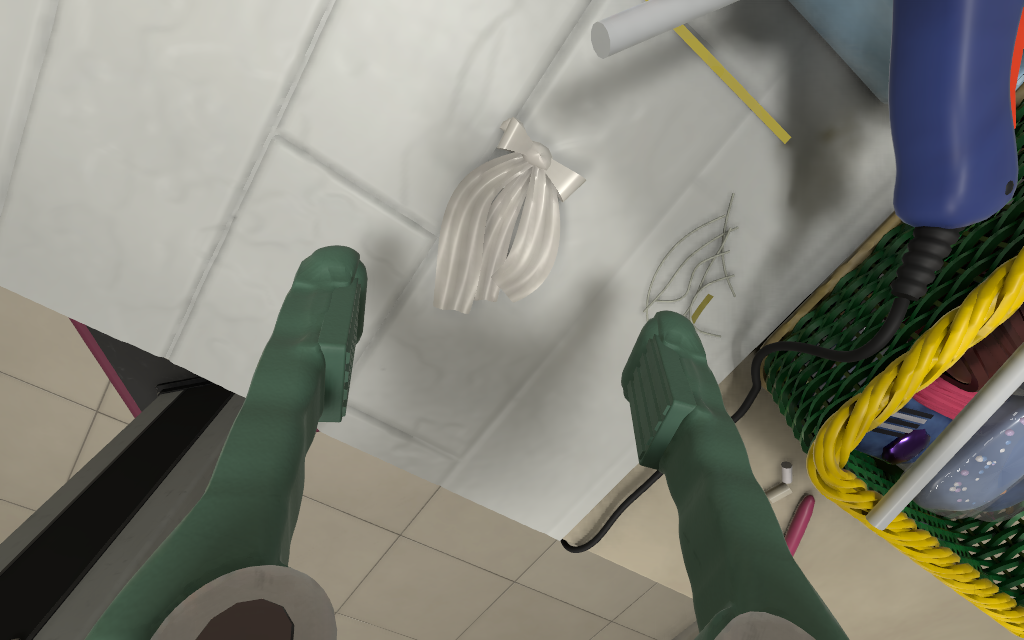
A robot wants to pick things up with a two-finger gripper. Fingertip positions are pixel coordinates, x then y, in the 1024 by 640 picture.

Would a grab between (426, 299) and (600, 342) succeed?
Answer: No

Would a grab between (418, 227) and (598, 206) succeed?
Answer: No

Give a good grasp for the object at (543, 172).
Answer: [[418, 205], [579, 247]]

